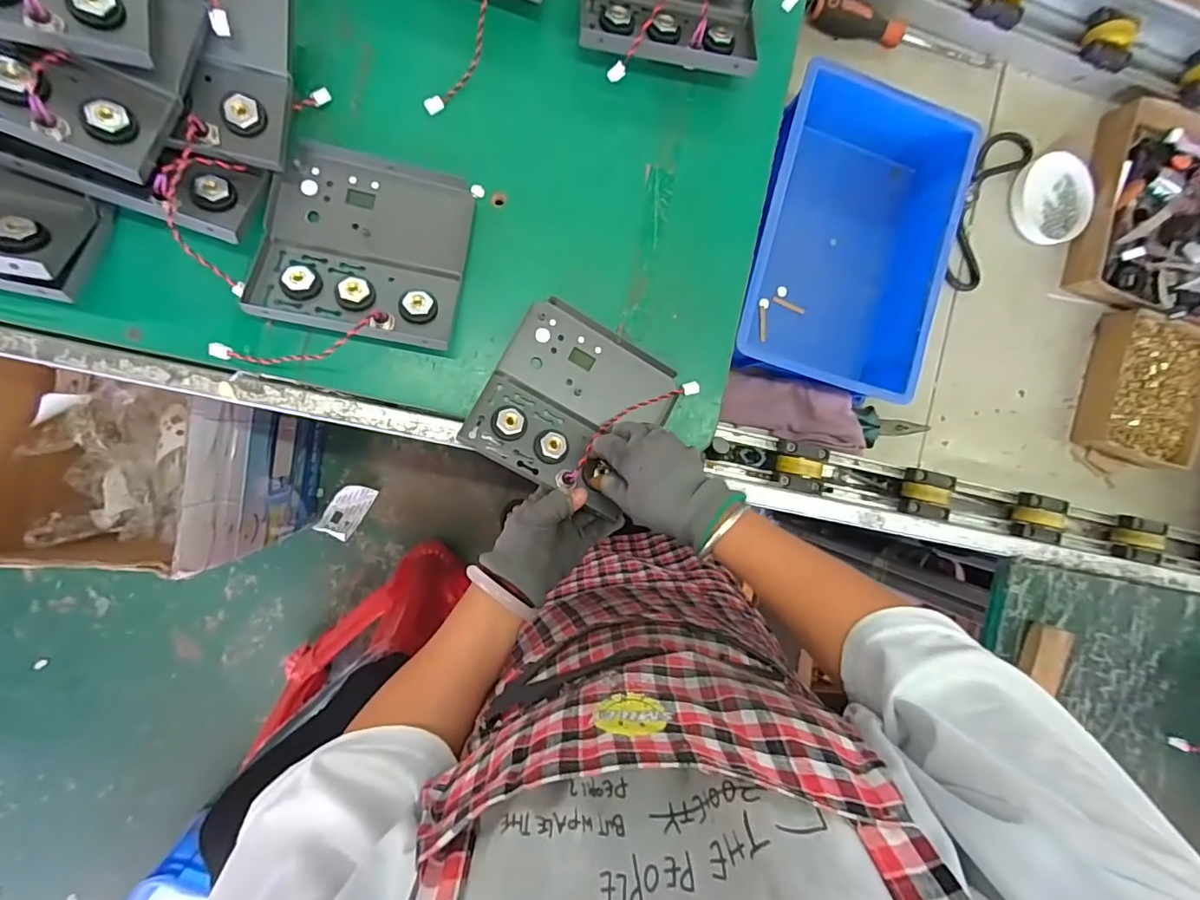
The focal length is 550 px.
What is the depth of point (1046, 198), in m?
0.66
